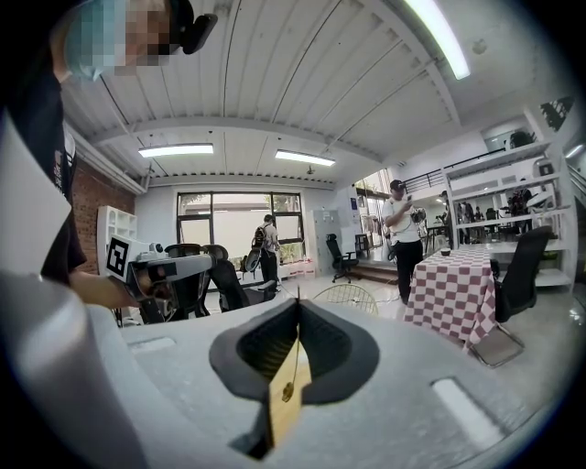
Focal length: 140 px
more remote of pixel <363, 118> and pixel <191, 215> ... Pixel <191, 215>.
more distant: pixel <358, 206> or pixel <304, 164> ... Pixel <358, 206>.
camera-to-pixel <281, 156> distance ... 2.27 meters.
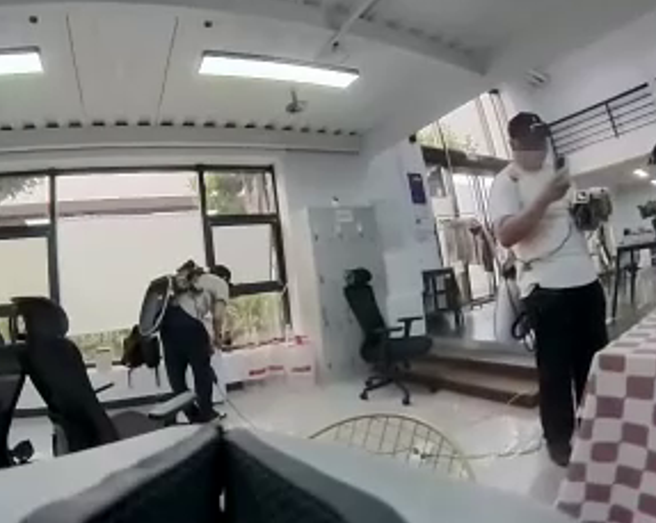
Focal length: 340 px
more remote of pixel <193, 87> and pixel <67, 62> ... Pixel <193, 87>.
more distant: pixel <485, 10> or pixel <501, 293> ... Pixel <485, 10>.
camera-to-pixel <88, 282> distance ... 3.16 meters.
